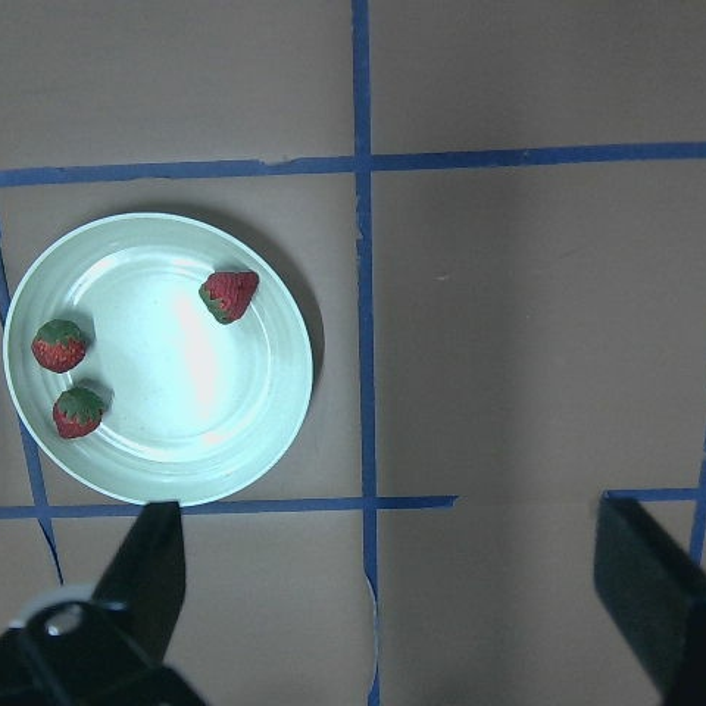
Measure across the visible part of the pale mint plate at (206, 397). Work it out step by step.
Physical span ≈ 19.6 cm
Edge pixels: (5, 358), (311, 358)
Span in the image = 311 - 5 = 306 px
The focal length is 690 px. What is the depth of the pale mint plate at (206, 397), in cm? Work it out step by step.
Depth = focal length × physical span / span in the image = 690 × 19.6 / 306 = 44.2 cm
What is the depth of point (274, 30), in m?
0.402
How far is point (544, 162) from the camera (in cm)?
42.2
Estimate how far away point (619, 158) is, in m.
0.421
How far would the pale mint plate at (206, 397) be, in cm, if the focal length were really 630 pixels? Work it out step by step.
Depth = focal length × physical span / span in the image = 630 × 19.6 / 306 = 40.4 cm
